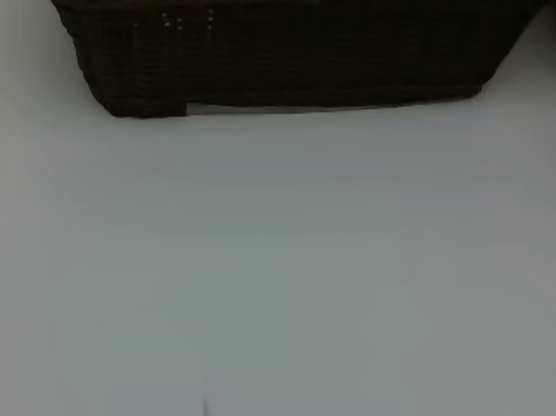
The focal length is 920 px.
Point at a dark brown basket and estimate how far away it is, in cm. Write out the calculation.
Location: (295, 41)
Edges: (63, 25), (527, 25)
Size in the image = 527 − 63 = 464 px
True size ≈ 25.6 cm
Distance from the camera = focal length × true size ÷ size in the image = 920 × 25.6 ÷ 464 = 50.8 cm
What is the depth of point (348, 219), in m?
0.53
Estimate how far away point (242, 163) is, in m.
0.55
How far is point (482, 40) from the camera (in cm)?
52.2
